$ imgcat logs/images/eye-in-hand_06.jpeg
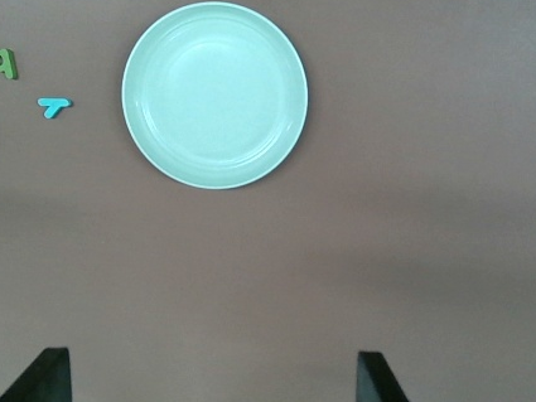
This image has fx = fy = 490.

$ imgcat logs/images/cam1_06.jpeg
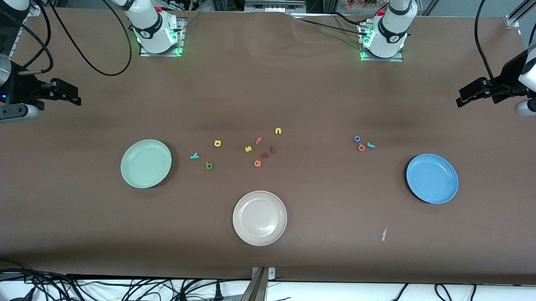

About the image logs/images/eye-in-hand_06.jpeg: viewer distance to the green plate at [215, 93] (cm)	53.6
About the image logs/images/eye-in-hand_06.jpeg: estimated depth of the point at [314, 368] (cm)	63.8
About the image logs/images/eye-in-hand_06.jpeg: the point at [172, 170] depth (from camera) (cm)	54.8
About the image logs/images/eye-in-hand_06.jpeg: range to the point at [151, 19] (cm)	51.7
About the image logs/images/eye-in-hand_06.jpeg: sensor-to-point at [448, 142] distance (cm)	55.7
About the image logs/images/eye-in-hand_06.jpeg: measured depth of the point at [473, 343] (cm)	62.8
